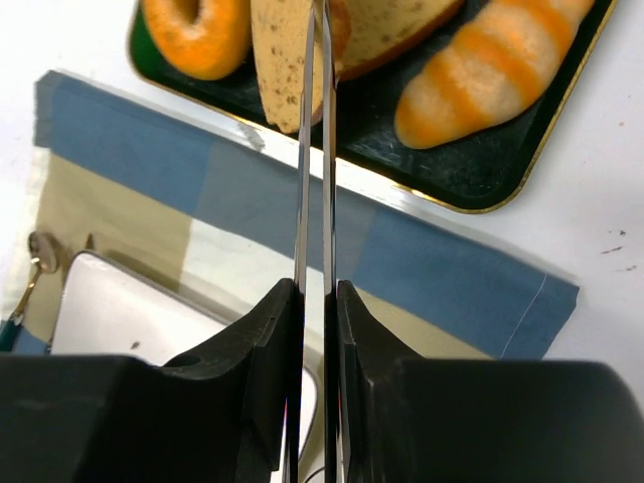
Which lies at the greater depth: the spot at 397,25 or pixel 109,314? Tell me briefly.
Pixel 109,314.
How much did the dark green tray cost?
I can't tell the tray's price from a photo.
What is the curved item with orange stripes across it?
A croissant-shaped roll
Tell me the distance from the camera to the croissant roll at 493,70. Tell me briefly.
That's 212 mm.
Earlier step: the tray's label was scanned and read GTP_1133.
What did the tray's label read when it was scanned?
GTP_1133
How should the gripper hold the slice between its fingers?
Grip it lightly and keep it steady so that it doesn't get crushed or dropped.
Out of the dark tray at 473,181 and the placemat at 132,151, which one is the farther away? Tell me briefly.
The placemat lies farther out.
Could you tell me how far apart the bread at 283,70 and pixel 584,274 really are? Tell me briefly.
About 220 mm apart.
